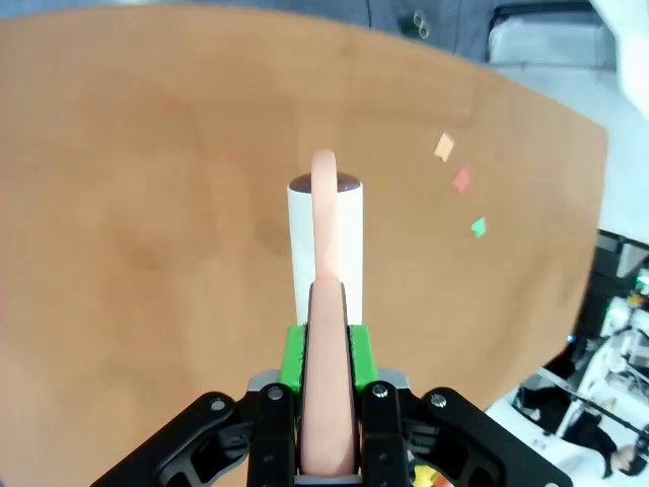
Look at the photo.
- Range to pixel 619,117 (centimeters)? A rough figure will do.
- ~101 cm
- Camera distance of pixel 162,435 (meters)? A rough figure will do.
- ~0.08 m
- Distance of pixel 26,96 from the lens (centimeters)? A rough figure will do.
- ~17 cm
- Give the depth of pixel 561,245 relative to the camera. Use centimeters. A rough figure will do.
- ~62 cm
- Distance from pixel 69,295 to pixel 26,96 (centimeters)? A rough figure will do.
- ~15 cm
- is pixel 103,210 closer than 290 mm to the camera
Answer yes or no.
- Yes
